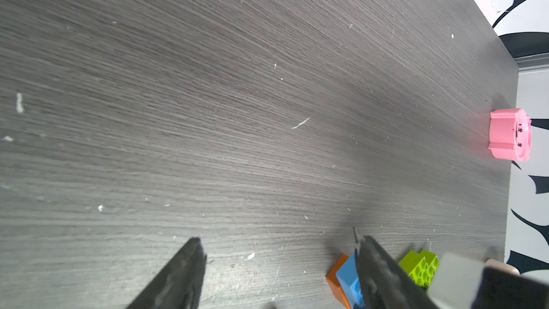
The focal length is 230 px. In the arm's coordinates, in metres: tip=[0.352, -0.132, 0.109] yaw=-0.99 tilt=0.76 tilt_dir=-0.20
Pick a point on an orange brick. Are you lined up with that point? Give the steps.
Orange brick: at (332, 278)
Where the gripper would land if lowered vertically: (209, 198)
Gap right in the image ≈ 0.124 m
Gap up in the image ≈ -0.094 m
Image right, in the arm's axes = (cos(yaw), sin(yaw)) = (cos(-0.99), sin(-0.99)) = (0.549, -0.836)
Image up, in the arm's axes = (-sin(yaw), cos(yaw)) = (0.836, 0.549)
Move = gap right · image right + gap up · image up = 0.124 · (0.549, -0.836) + (-0.094) · (0.836, 0.549) = (-0.011, -0.155) m
New position = tip + move = (0.352, -0.132) + (-0.011, -0.155) = (0.341, -0.287) m
Distance to move = √((-0.011)² + (-0.155)²) = 0.155 m
Lined up (within 0.02 m)? 0.155 ≥ 0.02, so no
